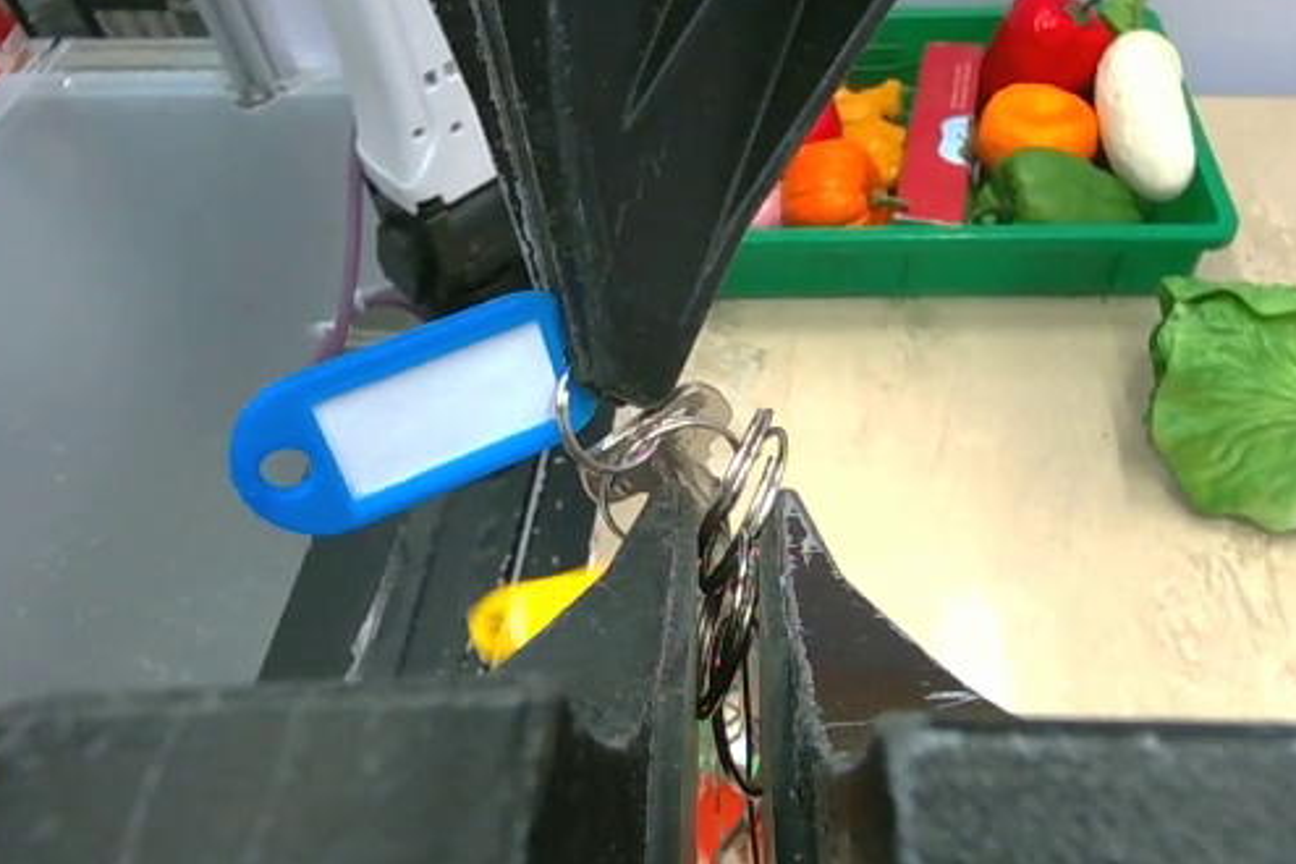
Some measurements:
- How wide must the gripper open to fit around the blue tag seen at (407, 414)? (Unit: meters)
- The span of the blue tag seen at (407, 414) from edge to edge is 0.022 m.
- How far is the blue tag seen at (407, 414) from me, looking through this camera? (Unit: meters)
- From the lens, the blue tag seen at (407, 414) is about 0.130 m away.
